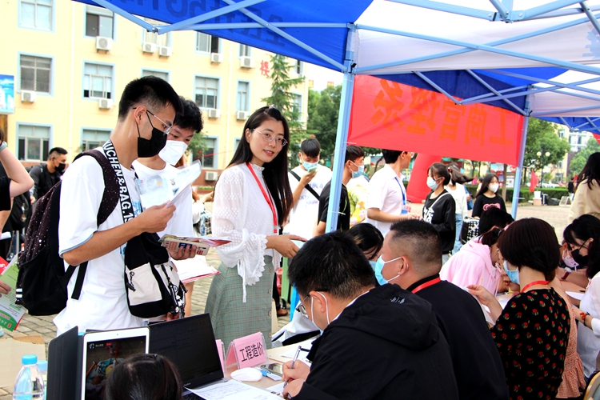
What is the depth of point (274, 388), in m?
2.096
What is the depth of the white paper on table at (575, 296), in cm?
372.7
